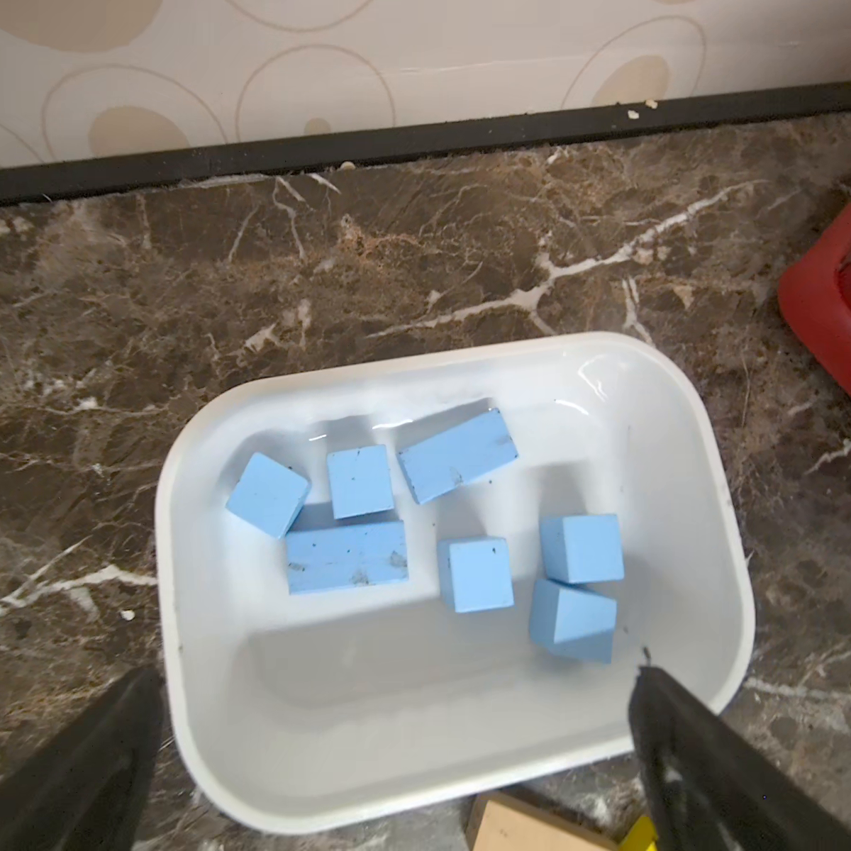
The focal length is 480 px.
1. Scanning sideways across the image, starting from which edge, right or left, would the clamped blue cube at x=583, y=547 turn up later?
Left.
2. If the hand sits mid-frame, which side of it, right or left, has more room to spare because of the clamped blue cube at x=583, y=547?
Left.
